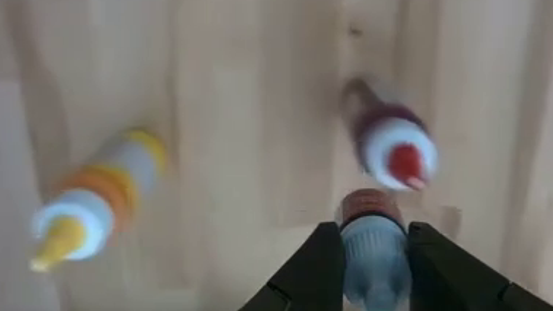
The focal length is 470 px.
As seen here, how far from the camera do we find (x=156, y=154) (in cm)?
28.4

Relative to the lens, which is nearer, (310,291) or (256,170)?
(310,291)

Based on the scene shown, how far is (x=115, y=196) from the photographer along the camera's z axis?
0.231 metres

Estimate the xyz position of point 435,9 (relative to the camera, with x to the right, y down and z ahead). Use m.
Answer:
(0.090, -0.082, 0.262)

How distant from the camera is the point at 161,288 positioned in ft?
1.064

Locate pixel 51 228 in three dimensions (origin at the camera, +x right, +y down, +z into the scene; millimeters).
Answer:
(-92, 30, 207)

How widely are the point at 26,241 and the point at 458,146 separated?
0.276 m

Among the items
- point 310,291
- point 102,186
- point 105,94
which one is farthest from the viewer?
point 105,94

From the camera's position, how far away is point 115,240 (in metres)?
0.313

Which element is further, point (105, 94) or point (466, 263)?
point (105, 94)

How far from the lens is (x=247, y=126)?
0.287 m

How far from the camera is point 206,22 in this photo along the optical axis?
269mm

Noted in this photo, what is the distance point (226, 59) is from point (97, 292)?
17.8 cm

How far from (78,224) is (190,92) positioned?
0.340 feet

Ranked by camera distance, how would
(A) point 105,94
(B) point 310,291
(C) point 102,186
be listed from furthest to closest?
(A) point 105,94 > (C) point 102,186 > (B) point 310,291

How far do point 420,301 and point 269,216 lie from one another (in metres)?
0.217

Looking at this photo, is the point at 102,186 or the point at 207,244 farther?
the point at 207,244

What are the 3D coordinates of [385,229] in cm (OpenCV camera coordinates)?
(2.3, 1.6, 9.9)

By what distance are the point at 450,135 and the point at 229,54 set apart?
14.0 cm

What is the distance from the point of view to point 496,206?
29.9 cm

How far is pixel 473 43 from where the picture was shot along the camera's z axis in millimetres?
266

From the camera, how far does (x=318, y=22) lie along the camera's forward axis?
26.7cm

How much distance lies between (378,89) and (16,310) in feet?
0.904
